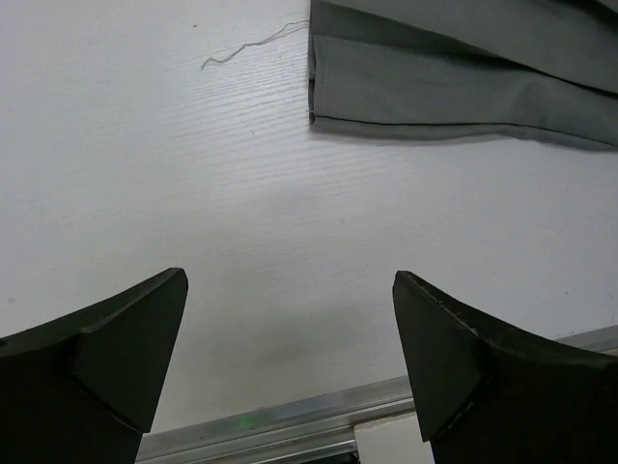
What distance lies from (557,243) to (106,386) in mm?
329

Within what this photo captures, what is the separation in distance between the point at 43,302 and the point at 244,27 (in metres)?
0.25

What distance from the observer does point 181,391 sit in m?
0.30

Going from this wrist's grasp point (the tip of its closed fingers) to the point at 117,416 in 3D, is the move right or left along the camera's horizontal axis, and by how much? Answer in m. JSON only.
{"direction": "left", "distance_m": 0.042}

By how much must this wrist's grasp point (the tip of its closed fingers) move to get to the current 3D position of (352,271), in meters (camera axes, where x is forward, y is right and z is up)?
(0.144, 0.045, -0.011)

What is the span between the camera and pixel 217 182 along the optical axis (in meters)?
0.28

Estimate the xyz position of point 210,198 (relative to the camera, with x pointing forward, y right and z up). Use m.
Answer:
(0.283, -0.068, 0.028)

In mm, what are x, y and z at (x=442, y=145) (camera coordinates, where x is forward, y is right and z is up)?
(287, 107, 68)

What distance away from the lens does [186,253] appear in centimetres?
28.7

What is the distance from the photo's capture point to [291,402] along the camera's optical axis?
0.30m

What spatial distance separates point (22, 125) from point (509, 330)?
1.073 feet

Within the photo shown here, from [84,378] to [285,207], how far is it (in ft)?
0.70

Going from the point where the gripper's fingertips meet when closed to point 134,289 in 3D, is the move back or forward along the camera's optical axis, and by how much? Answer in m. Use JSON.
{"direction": "back", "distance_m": 0.032}

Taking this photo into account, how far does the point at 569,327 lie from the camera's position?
308mm

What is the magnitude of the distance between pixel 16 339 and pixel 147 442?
0.27 meters

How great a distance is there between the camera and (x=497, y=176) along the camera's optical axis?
292mm

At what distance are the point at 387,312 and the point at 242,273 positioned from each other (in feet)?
0.39

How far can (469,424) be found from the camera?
0.08m

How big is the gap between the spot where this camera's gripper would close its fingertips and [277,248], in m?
0.14

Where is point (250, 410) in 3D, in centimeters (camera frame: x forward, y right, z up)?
(30.2, -4.1, -13.9)

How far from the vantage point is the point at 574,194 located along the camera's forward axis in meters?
0.30

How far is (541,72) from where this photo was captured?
28.2 cm
